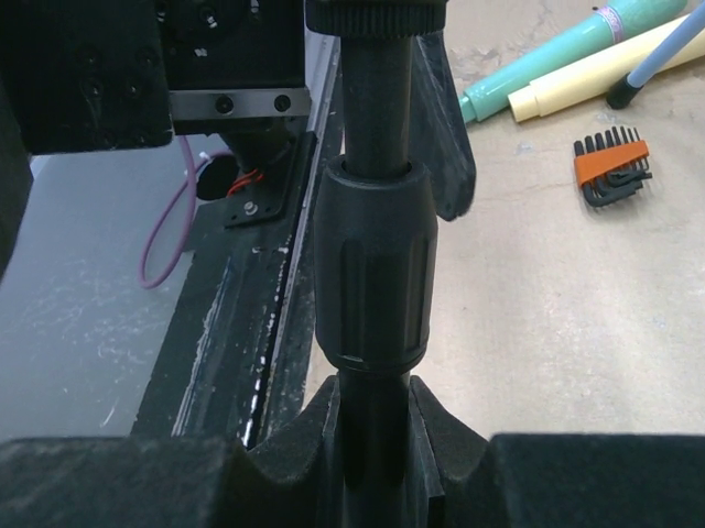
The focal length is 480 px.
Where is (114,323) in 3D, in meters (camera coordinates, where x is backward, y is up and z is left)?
(-0.482, -0.059, 0.233)

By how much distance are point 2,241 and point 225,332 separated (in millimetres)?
333

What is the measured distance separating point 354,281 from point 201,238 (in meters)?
0.448

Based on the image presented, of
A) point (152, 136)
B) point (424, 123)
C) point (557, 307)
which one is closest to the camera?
point (424, 123)

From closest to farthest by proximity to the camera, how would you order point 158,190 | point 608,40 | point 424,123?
point 424,123 → point 608,40 → point 158,190

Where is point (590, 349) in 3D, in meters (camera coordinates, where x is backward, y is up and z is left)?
(-0.281, -0.052, -0.146)

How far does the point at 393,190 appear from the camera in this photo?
0.081 meters

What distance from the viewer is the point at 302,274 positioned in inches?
16.85

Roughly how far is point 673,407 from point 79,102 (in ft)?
0.979

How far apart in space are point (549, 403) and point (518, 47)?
37.7 centimetres

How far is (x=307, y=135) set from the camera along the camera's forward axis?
0.542 m

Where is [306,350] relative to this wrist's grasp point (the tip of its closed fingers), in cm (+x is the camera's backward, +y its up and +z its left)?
(-23.0, -3.0, 4.2)

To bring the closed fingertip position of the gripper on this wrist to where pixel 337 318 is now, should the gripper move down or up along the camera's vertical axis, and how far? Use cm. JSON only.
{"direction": "up", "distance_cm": 2.7}

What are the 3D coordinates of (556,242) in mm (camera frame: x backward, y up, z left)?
(-334, 15, -147)

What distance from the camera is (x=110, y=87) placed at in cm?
14.2

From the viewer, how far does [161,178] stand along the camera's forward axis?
61.5cm

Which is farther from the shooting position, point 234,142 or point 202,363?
point 234,142

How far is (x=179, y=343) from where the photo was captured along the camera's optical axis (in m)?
0.426

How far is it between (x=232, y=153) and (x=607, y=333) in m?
0.401

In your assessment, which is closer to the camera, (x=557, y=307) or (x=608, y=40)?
(x=557, y=307)

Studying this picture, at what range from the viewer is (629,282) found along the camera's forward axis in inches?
11.60

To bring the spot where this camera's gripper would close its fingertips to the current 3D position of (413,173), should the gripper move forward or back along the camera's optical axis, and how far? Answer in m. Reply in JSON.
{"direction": "back", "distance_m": 0.061}

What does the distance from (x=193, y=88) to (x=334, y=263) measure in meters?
0.108

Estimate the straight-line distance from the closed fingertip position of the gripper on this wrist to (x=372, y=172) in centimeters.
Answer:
8.3

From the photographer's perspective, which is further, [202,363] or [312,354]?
[202,363]

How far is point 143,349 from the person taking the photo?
44.2 centimetres

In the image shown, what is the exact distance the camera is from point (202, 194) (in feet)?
1.809
